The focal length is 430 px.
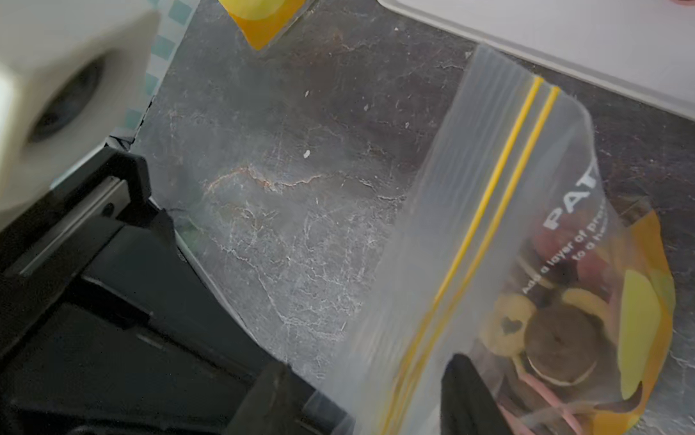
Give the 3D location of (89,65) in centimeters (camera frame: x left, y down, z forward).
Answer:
(4.0, -2.2, 6.6)

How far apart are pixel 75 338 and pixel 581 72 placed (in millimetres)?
278

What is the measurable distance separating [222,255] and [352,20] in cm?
25.3

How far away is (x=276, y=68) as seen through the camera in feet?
1.48

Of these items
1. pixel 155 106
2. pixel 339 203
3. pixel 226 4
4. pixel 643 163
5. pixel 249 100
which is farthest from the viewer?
pixel 155 106

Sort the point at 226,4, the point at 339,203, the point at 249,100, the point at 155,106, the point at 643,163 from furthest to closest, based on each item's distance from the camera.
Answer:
the point at 155,106 > the point at 249,100 > the point at 226,4 > the point at 339,203 > the point at 643,163

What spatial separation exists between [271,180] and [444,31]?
207mm

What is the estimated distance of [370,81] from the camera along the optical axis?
363 mm

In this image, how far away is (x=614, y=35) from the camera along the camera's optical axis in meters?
0.24

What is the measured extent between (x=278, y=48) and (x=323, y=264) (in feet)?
0.76

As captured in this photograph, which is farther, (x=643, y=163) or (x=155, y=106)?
(x=155, y=106)

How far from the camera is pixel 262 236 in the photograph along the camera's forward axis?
41.6 centimetres

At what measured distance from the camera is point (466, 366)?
9.4 cm

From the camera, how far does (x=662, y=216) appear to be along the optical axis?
22.2 cm

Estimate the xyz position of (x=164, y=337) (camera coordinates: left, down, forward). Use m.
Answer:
(0.045, 0.026, 0.112)

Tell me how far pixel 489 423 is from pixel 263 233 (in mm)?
352

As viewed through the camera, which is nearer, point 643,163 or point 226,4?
point 643,163

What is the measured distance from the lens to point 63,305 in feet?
0.35

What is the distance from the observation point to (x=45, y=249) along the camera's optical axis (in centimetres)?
11.4

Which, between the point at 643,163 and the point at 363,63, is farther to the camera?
the point at 363,63

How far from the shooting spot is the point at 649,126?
0.23 m

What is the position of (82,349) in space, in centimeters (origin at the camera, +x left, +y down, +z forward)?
(5.9, 2.7, 10.4)

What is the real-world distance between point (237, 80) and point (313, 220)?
8.36 inches
